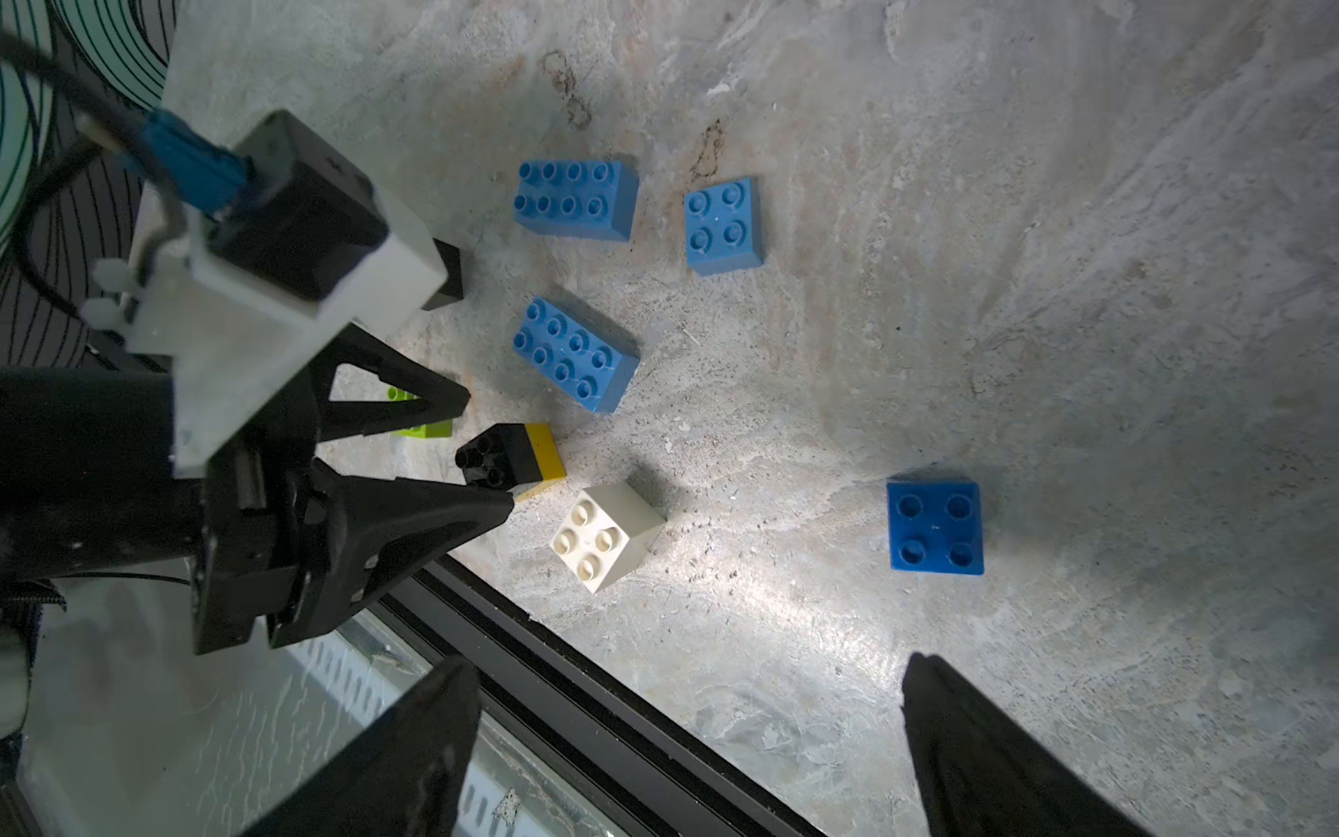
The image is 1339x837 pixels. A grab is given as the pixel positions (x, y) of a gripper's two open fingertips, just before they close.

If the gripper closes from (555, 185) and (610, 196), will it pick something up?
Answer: No

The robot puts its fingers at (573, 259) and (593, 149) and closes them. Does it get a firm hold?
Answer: Yes

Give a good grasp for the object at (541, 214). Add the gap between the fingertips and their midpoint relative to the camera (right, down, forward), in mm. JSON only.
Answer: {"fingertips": [[570, 258], [586, 149]], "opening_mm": 53, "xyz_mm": [-54, -103, 248]}

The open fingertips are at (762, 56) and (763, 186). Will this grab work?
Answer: No

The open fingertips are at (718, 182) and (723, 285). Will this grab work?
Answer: Yes

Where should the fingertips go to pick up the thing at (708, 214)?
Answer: [[670, 244], [785, 221]]

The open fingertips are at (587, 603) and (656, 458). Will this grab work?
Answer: Yes

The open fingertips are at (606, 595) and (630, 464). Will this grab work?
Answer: Yes

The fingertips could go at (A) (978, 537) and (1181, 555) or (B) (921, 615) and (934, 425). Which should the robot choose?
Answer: B

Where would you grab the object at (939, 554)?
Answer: [[860, 517], [1008, 524]]

